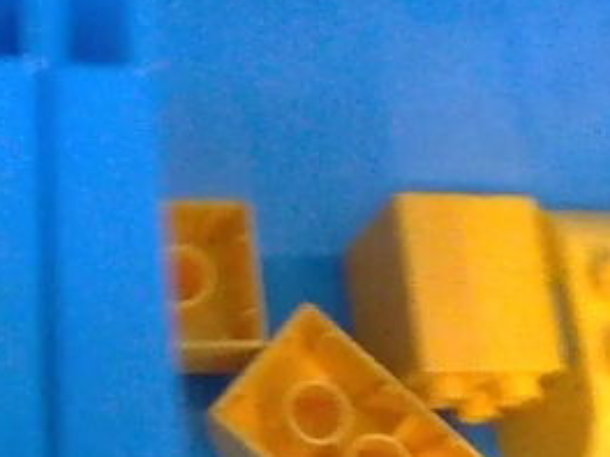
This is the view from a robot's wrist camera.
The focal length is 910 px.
**Width of the yellow brick at 447,271 please. A rough figure will do.**
41 millimetres.

**Can you tell how far the orange lego at 317,428 is from the camera? A rough figure will do.**
181 millimetres.

